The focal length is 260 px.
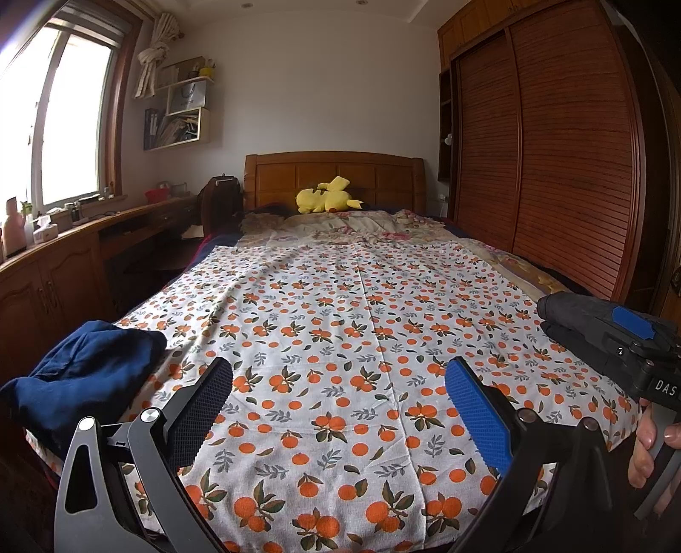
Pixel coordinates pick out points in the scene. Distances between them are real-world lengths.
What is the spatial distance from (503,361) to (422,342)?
18.5 centimetres

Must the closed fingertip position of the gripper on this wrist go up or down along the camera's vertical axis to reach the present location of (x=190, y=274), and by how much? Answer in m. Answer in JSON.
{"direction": "up", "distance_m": 0.083}

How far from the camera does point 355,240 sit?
1322 mm

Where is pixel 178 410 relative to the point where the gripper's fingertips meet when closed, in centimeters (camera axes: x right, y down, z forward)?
(-5.3, 0.6, -6.2)

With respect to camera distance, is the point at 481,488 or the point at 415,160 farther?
the point at 415,160

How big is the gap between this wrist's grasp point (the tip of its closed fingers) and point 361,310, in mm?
532

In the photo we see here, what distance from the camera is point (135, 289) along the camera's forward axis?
3.696 feet

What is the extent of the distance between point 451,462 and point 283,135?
7.372 feet

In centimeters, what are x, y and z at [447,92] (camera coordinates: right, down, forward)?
(94.2, -169.3, 167.0)

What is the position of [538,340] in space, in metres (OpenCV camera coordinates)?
(0.486, 0.132, 0.493)

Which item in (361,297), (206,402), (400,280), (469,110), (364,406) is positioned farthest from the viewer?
(469,110)

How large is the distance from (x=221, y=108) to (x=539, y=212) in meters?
2.376

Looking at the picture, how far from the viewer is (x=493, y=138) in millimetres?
1172

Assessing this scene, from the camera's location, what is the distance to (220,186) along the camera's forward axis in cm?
128.5

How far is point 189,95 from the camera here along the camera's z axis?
1426 millimetres

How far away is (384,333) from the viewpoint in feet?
1.845

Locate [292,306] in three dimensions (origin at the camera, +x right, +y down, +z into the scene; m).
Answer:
(-0.122, 0.052, 0.672)

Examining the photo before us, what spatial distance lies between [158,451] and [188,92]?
7.922 feet

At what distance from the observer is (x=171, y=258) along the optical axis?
1258mm

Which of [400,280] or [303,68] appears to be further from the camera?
[303,68]

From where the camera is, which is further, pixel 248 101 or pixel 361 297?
pixel 248 101

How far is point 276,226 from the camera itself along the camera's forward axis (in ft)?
5.416

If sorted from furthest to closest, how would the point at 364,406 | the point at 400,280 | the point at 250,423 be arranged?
the point at 400,280, the point at 364,406, the point at 250,423

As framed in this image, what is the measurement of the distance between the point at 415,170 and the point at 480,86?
0.951 meters

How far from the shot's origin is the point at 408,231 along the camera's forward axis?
158.5 cm

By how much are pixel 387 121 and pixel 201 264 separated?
1856mm

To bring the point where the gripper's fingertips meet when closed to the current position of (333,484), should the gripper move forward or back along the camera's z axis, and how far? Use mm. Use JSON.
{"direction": "forward", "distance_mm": 107}
